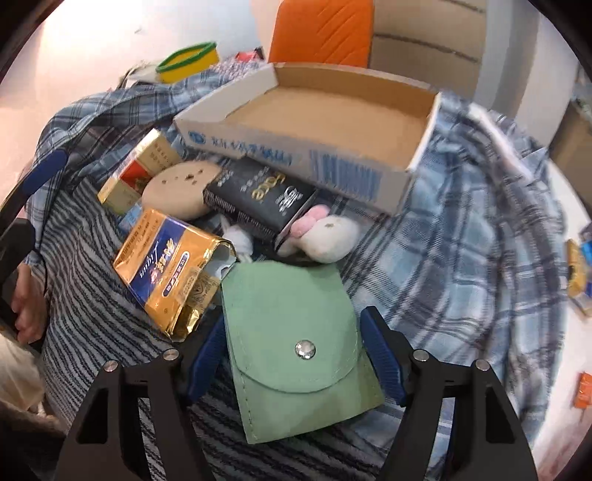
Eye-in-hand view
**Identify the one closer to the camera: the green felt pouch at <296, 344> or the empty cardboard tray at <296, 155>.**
The green felt pouch

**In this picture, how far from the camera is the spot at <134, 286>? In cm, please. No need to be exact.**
11 cm

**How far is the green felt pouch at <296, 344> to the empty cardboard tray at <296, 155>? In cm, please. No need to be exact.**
12 cm

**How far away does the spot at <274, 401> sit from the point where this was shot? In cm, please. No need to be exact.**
9 cm

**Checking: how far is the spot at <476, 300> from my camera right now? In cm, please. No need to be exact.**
11 cm

